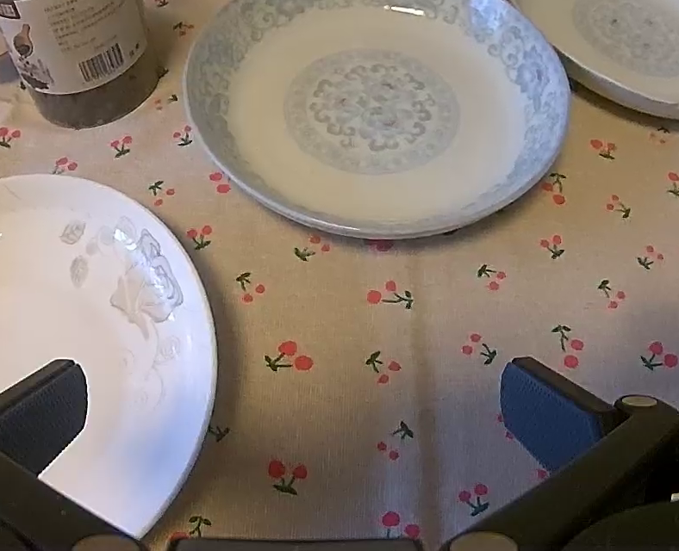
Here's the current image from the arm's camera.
Query: What's nearer the camera in this picture, the surface at (78,529) or the surface at (476,500)? Answer in JSON.
Result: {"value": "surface at (78,529)"}
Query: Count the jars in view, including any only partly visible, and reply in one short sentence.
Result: There is one jar in view.
Query: What distance is there between the white plate located at (15,311) and the surface at (78,529)? Report lengths in mm. Answer in JSON.
Result: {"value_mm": 213}
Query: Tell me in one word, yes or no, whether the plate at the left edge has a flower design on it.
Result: Yes
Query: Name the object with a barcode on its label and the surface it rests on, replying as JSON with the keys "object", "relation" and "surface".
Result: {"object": "jar", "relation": "on", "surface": "tablecloth"}
Query: I'd like the distance from the camera to the white plate located at (15,311). Report lengths in mm. Answer in JSON.
Result: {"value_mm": 247}
